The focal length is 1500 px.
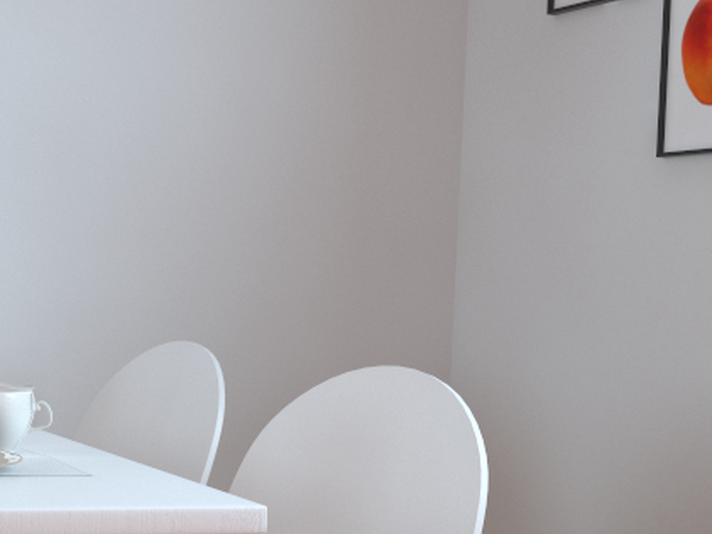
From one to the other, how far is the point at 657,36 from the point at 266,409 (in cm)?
92

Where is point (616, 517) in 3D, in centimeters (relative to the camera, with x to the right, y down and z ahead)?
(41, 40, 248)

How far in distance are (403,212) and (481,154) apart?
0.59 ft

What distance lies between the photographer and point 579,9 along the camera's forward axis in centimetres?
263

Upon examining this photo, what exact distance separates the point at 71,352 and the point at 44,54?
508mm

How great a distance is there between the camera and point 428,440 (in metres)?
1.72

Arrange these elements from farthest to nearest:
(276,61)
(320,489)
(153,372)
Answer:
1. (276,61)
2. (153,372)
3. (320,489)

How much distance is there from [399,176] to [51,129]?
691 millimetres

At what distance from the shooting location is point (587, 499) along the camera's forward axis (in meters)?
2.55

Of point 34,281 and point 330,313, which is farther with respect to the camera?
point 330,313

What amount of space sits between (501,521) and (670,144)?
2.49 ft

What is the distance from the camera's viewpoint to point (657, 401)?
2418 millimetres

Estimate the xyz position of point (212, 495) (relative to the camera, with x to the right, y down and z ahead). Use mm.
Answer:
(-124, 199, 1295)

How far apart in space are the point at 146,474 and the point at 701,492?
3.80ft

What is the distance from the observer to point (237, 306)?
2.68 metres

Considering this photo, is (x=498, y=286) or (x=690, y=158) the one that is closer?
(x=690, y=158)

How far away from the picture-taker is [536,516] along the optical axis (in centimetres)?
266

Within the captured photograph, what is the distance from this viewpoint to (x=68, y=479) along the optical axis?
52.9 inches

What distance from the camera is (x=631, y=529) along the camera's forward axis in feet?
8.04

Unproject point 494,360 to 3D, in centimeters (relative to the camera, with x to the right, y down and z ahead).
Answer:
(25, 17, 279)

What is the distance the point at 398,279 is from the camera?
285 centimetres

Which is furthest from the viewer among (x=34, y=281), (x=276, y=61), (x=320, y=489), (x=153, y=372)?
(x=276, y=61)

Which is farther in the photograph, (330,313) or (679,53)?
(330,313)
